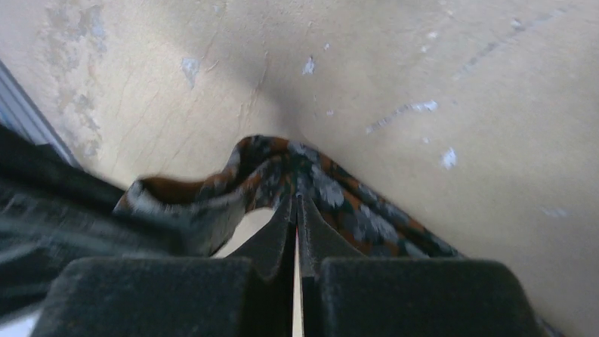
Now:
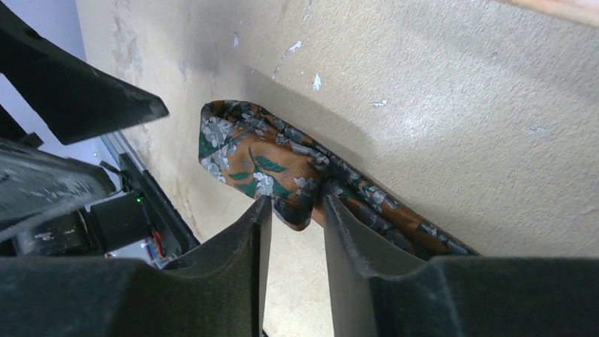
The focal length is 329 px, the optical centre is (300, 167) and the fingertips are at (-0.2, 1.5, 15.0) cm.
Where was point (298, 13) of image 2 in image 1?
[446, 68]
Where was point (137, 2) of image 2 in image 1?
out of view
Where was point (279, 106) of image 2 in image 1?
[369, 170]
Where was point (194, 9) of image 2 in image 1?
[236, 3]
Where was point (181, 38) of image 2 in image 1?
[197, 33]
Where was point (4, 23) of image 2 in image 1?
out of view
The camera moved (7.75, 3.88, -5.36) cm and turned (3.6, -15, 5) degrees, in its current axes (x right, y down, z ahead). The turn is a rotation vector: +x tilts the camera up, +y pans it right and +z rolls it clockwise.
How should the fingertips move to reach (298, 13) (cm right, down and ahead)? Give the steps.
In image 1: (446, 68)
Lens distortion: small
With the camera's turn undone = (446, 68) rotated by (-3.6, 15, -5) degrees = (551, 58)
Disparity in x = 551 - 298 = 253 px
Pixels from centre = 551 - 300 = 251 px
Depth = (focal length * move right - pixels from centre * move ahead) / disparity = (329 * 7.75 - 251 * (-5.36)) / 253 = (2549.75 - (-1345.36)) / 253 = 3895.11 / 253 = 15.4 cm
Right of the camera = (x - centre x) * depth / focal length = (298 - 300) * 15.4 / 329 = -0.1 cm
Down from the camera = (y - centre y) * depth / focal length = (13 - 167) * 15.4 / 329 = -7.2 cm
From the fingertips = (right, down, depth) - fingertips = (-0.1, -7.2, 15.4) - (-0.2, 1.5, 15.0) = (0.1, -8.7, 0.4) cm
Between the fingers? no
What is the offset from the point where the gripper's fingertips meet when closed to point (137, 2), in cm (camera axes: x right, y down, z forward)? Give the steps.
In image 1: out of view, so can't triangulate
Depth ~ 29.3 cm
Right of the camera ~ -14.7 cm
Down from the camera ~ -14.9 cm
From the fingertips = (right, down, depth) - fingertips = (-14.7, -14.9, 29.3) - (-0.2, 1.5, 15.0) = (-14.5, -16.4, 14.3) cm
Between the fingers? no
